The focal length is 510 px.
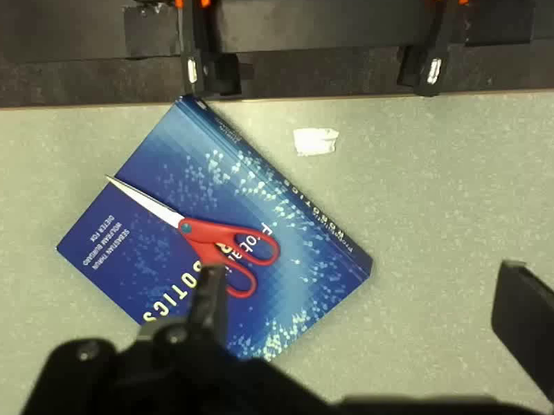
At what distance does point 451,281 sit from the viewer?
1.620 ft

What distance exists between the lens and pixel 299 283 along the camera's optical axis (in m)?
0.48

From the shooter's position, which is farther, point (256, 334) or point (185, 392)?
point (256, 334)

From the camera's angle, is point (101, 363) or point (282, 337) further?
point (282, 337)

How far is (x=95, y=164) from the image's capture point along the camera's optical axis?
0.52 metres

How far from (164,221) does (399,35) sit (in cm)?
26.9

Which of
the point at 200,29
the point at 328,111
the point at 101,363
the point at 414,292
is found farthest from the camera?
the point at 414,292

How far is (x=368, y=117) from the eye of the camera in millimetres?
465

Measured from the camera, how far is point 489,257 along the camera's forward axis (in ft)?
1.58

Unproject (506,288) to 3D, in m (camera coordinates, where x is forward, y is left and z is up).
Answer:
(0.154, -0.069, -0.024)

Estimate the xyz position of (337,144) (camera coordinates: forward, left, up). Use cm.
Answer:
(47.6, -5.6, 5.8)

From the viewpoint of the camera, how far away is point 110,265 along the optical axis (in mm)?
508

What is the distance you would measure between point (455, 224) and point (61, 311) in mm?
437

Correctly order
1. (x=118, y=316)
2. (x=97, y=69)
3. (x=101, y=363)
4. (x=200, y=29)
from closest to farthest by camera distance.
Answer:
(x=101, y=363), (x=200, y=29), (x=118, y=316), (x=97, y=69)

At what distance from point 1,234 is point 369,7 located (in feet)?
1.48

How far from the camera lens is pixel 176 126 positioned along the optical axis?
18.19 inches

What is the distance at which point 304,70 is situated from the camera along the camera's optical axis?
1283mm

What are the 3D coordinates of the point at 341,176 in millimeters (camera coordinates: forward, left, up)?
(483, -61, 29)

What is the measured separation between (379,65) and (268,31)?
0.86 meters

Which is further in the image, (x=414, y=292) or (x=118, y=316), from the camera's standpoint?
(x=118, y=316)

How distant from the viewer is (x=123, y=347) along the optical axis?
57.5 centimetres

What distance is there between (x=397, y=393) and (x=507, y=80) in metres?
0.95

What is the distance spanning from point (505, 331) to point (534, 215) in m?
0.35
